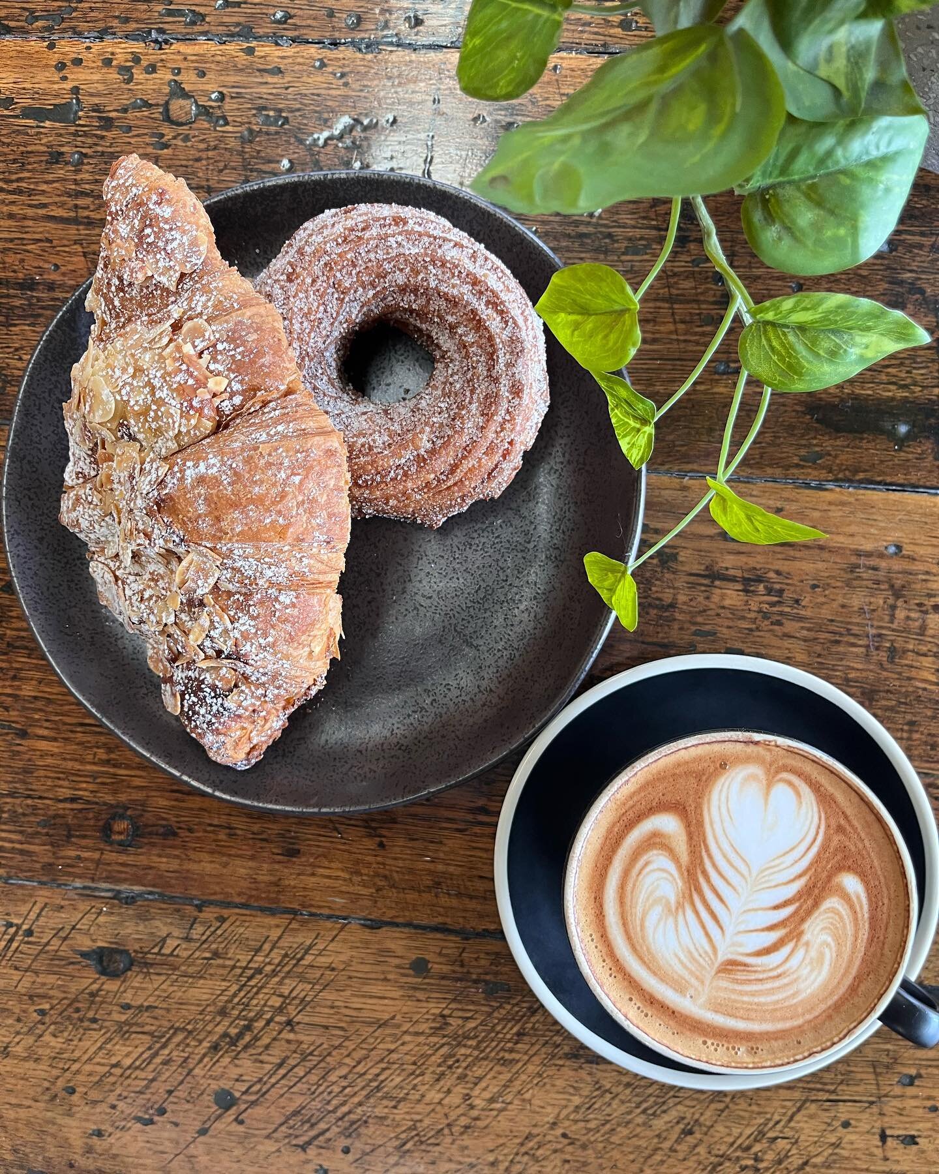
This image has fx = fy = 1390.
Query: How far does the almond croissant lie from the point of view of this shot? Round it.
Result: Approx. 40 cm
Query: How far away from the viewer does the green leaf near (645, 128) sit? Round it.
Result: Approx. 30 cm
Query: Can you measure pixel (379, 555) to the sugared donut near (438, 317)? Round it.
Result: Approx. 8 cm
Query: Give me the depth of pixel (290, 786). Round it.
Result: Approx. 46 cm
